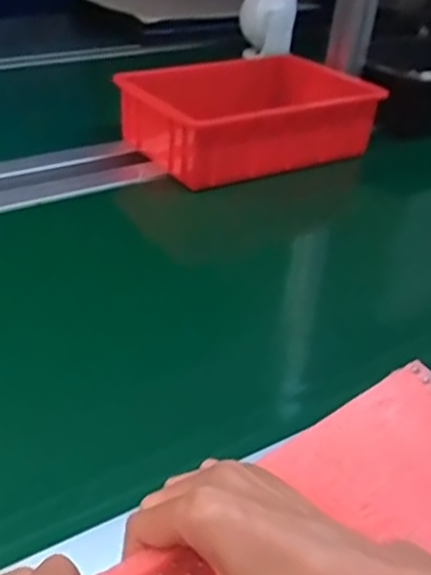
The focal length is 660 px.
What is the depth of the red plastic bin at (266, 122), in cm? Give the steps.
Opposite edges: (120, 127), (388, 96)
Real size ~ 35.4 cm
Apparent size = sqrt((388 - 120)**2 + (127 - 96)**2) = 270 px
Depth = focal length * real size / apparent size = 660 * 35.4 / 270 = 86.5 cm
